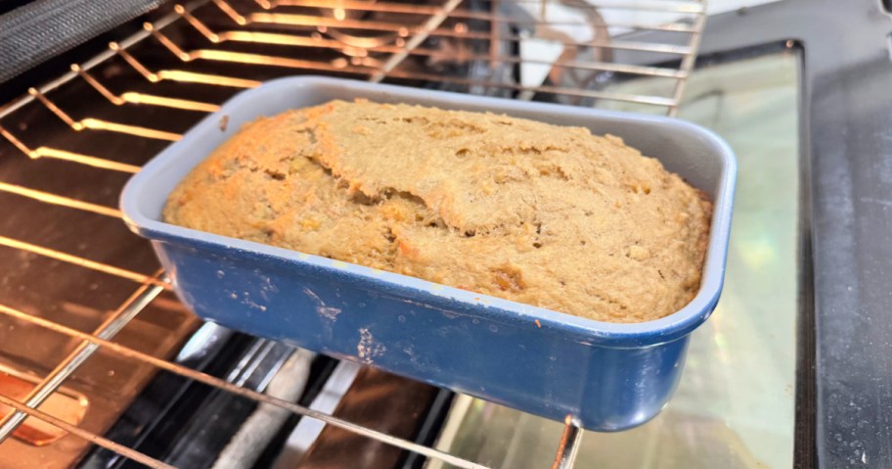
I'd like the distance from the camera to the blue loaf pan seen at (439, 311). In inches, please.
roughly 12.3 in

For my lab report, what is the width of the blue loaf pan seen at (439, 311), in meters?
roughly 0.114 m

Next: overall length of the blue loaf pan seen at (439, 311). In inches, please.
roughly 9.3 in

